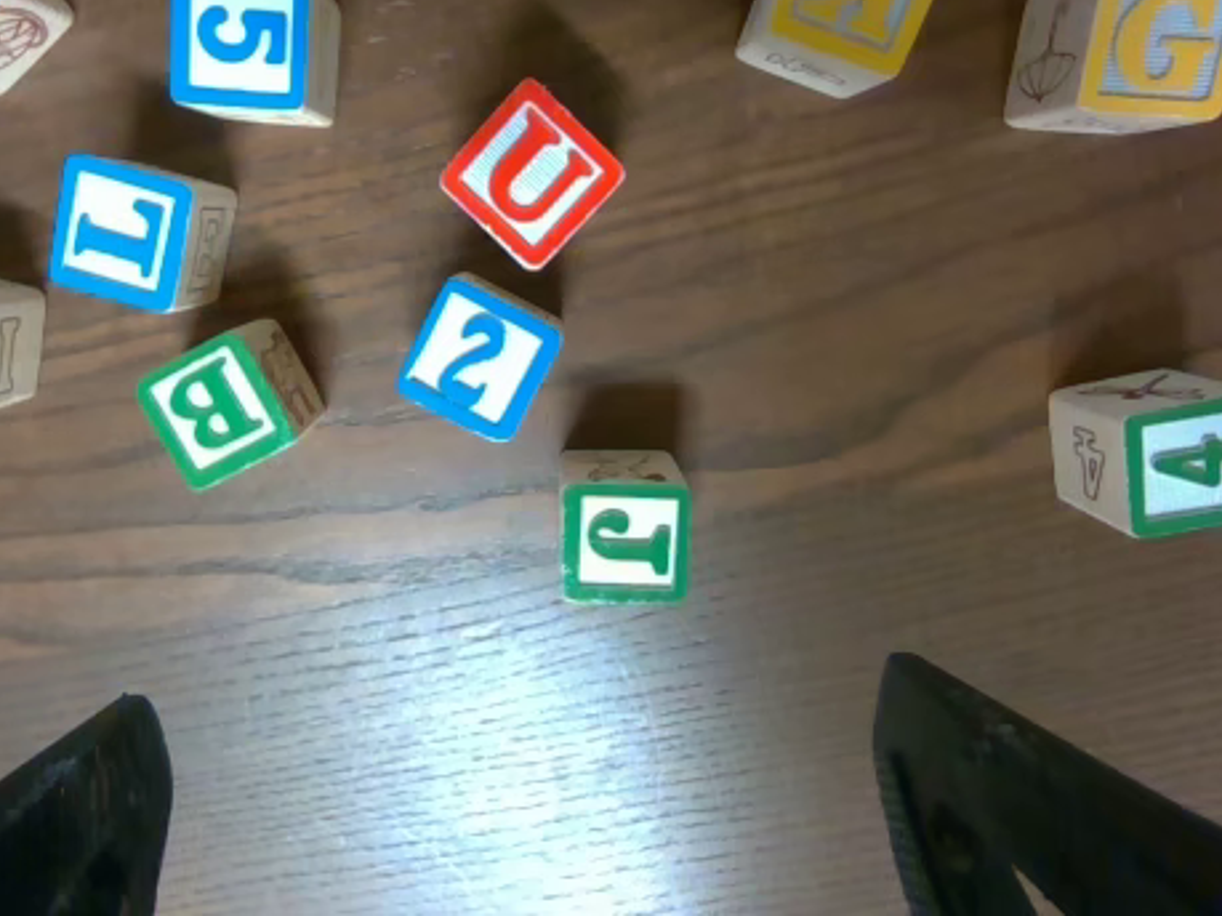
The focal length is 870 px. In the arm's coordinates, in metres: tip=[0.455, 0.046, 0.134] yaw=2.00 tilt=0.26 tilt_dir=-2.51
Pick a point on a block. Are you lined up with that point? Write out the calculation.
Block: at (1130, 41)
Going straight down, the gripper lands at: (522, 469)
Offset right in the picture ~ 0.124 m
Offset up in the picture ~ 0.100 m
Picture right, in the arm's axes = (cos(yaw), sin(yaw)) = (cos(2.00), sin(2.00)) = (-0.416, 0.909)
Picture up, in the arm's axes = (-sin(yaw), cos(yaw)) = (-0.909, -0.416)
Move = offset right * picture right + offset up * picture up = 0.124 * (-0.416, 0.909) + 0.100 * (-0.909, -0.416) = (-0.142, 0.071) m
Goal = tip + move = (0.455, 0.046) + (-0.142, 0.071) = (0.313, 0.117) m
Distance to move = sqrt((-0.142)**2 + 0.071**2) = 0.159 m
Lined up (within 0.02 m)? 0.159 >= 0.02, so no
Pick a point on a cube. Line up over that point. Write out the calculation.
Cube: at (533, 174)
Going straight down, the gripper lands at: (522, 469)
Offset right in the picture ~ 0.003 m
Offset up in the picture ~ 0.073 m
Picture right, in the arm's axes = (cos(yaw), sin(yaw)) = (cos(2.00), sin(2.00)) = (-0.416, 0.909)
Picture up, in the arm's axes = (-sin(yaw), cos(yaw)) = (-0.909, -0.416)
Move = offset right * picture right + offset up * picture up = 0.003 * (-0.416, 0.909) + 0.073 * (-0.909, -0.416) = (-0.068, -0.028) m
Goal = tip + move = (0.455, 0.046) + (-0.068, -0.028) = (0.387, 0.018) m
Distance to move = sqrt((-0.068)**2 + (-0.028)**2) = 0.074 m
Lined up to begin with (within 0.02 m)? 0.074 >= 0.02, so no
